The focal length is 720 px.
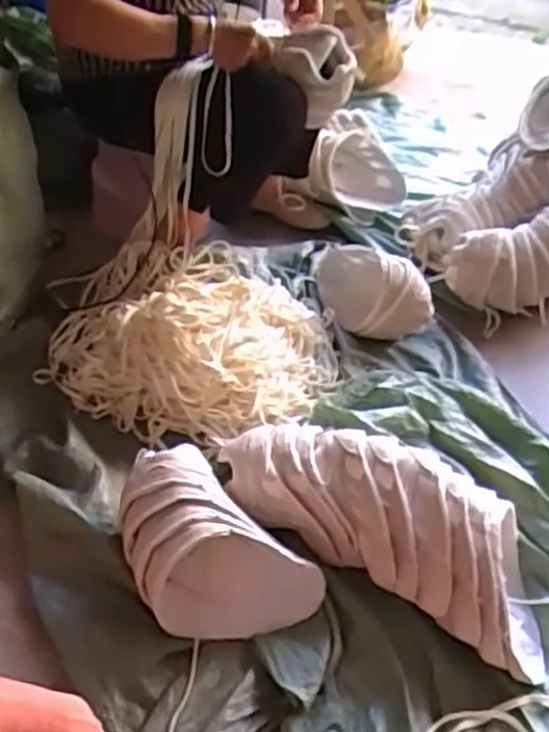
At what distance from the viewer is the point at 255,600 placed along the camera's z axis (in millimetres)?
912

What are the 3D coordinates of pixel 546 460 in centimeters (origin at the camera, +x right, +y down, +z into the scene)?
(41.5, 14.4, 110.7)

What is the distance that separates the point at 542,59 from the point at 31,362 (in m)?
2.270

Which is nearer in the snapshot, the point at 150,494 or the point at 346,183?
the point at 150,494

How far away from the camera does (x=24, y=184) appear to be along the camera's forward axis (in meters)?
1.054

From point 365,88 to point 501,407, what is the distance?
1105mm

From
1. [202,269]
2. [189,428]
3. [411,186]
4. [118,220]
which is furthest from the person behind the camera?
[411,186]

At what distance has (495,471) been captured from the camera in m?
1.049

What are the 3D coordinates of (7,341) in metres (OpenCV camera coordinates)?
(-0.439, -0.040, 1.178)

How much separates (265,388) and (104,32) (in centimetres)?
57.6

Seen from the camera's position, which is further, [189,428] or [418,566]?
[189,428]

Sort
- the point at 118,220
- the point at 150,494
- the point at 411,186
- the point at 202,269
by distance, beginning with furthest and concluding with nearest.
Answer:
the point at 411,186 → the point at 118,220 → the point at 202,269 → the point at 150,494

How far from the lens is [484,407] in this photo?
116.0 centimetres

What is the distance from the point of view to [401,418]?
1080 mm

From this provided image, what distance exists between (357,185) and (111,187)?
0.532m

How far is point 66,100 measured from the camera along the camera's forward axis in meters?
1.321

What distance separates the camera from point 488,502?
0.921 m

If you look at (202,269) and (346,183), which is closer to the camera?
(202,269)

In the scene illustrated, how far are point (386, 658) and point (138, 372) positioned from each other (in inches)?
20.94

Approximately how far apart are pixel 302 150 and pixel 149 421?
562mm

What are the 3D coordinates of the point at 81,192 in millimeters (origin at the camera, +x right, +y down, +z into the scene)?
(-393, -353, 1455)

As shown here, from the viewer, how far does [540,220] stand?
1350mm

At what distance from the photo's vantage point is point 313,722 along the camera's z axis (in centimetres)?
83.4
